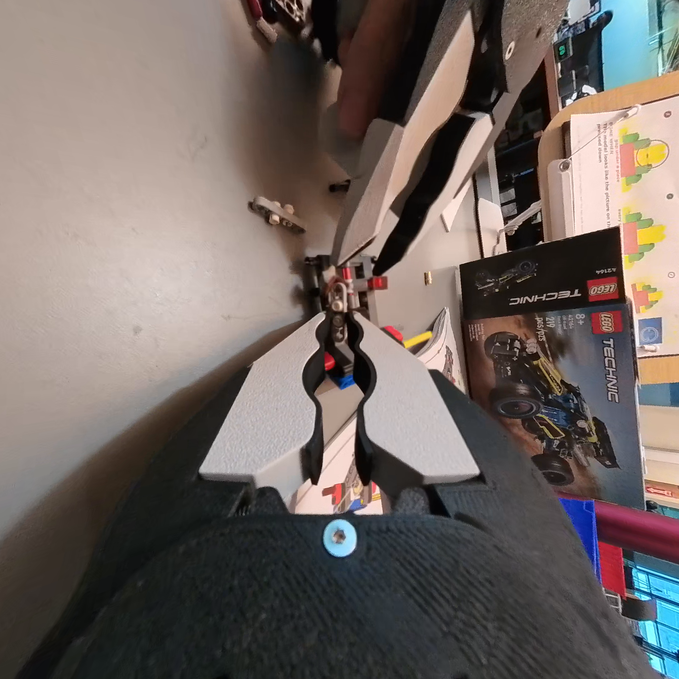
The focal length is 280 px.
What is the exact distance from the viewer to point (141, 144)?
0.104 m

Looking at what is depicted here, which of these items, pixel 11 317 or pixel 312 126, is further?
pixel 312 126

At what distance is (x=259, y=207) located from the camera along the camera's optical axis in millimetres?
136

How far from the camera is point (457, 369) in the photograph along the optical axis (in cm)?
29.5

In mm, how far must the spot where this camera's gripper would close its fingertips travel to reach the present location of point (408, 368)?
67

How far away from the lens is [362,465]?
7.7cm

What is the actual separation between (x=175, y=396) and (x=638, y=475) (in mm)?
379

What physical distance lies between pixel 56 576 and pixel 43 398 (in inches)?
2.00

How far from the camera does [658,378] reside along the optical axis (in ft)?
1.119

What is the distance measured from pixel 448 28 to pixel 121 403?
0.169m

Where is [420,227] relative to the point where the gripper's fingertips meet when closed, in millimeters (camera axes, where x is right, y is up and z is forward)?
(47, 51, 13)

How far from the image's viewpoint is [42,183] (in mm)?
84

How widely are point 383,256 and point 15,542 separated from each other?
0.613 ft

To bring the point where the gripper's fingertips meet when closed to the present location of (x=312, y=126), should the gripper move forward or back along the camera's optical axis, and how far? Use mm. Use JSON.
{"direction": "forward", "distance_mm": 19}

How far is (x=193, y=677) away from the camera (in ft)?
0.120

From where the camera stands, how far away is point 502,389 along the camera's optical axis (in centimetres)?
32.1

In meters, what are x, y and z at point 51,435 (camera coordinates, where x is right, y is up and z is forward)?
(-0.083, -0.028, 0.082)

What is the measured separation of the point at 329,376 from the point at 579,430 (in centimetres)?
28.1

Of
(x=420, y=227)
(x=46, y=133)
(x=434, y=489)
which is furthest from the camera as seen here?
(x=420, y=227)

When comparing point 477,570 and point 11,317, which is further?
point 11,317

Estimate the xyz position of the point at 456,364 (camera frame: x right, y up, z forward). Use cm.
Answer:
(12.0, -2.6, 29.2)

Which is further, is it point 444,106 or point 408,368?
point 444,106

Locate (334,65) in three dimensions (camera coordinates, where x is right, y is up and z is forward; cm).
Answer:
(-0.4, 18.4, 19.1)

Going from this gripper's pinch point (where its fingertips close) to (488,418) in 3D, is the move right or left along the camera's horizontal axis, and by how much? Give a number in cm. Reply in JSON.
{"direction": "right", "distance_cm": 4.0}

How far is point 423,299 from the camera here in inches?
10.69

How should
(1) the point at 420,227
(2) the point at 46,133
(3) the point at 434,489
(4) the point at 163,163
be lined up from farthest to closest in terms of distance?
1. (1) the point at 420,227
2. (4) the point at 163,163
3. (2) the point at 46,133
4. (3) the point at 434,489

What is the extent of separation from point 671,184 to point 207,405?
1.656 ft
